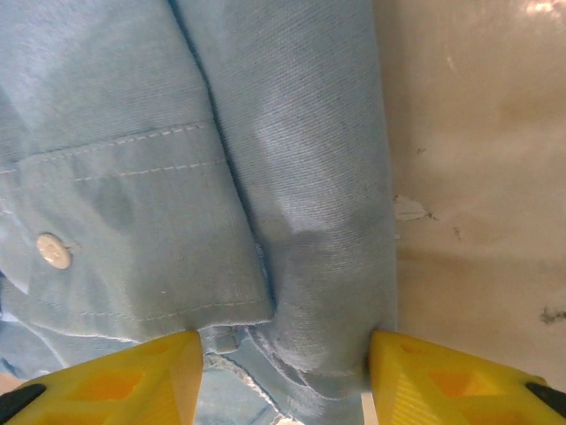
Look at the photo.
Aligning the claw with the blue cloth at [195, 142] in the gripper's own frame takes 2.0cm left and 5.4cm up.
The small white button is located 7.2cm from the end effector's fingertips.
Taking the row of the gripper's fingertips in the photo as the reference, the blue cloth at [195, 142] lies above it.
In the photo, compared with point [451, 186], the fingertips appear lower.
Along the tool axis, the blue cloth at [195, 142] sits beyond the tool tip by 0.7cm.
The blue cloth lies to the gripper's left.
